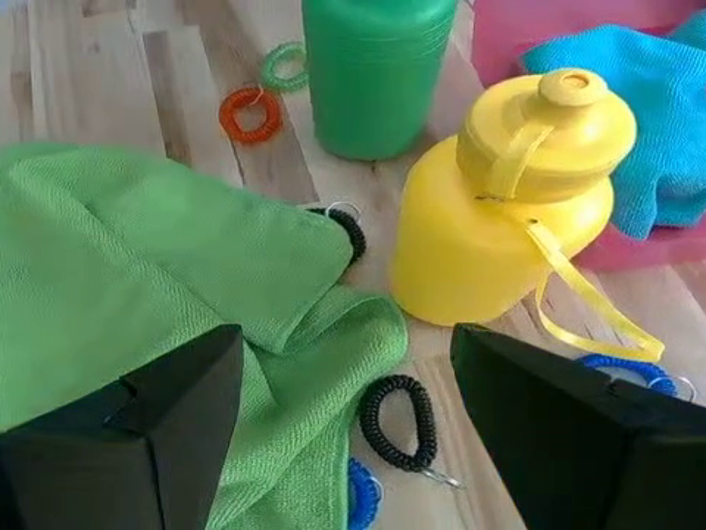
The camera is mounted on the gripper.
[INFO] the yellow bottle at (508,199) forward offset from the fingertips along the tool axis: 67 mm.
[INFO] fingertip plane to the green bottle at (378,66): 178 mm.
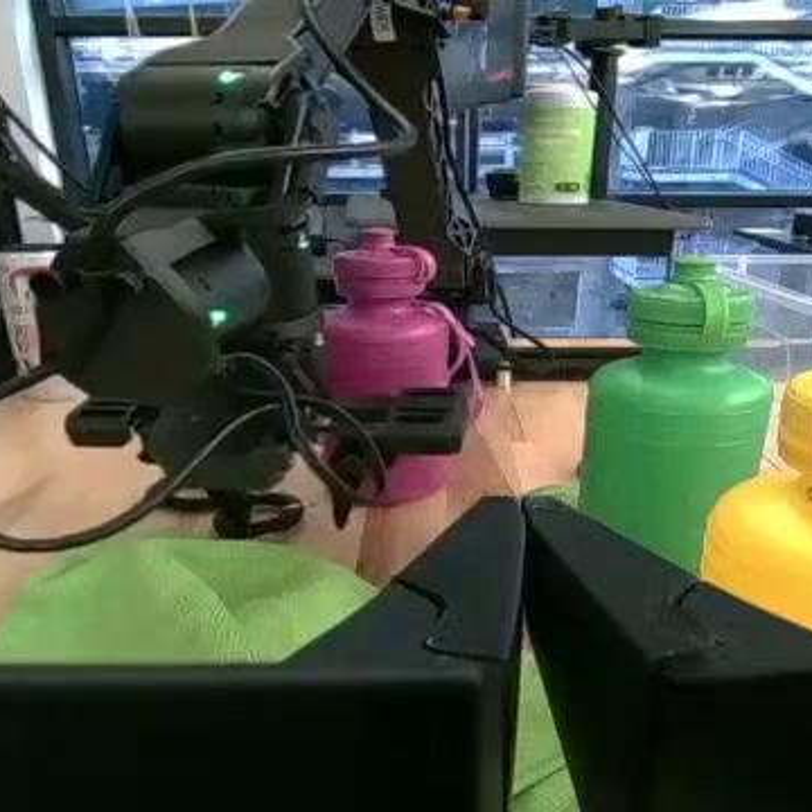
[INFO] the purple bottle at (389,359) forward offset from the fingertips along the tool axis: 298 mm.
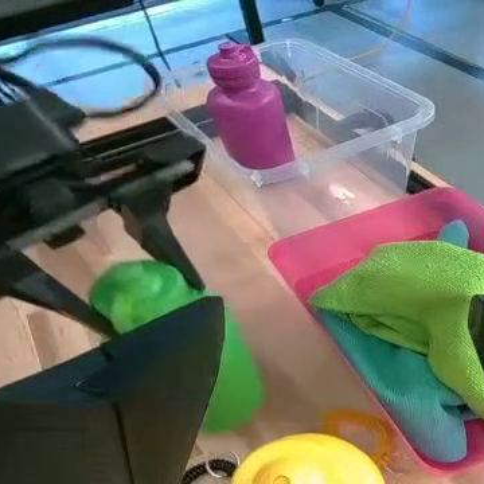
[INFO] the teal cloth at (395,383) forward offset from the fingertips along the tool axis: 159 mm.
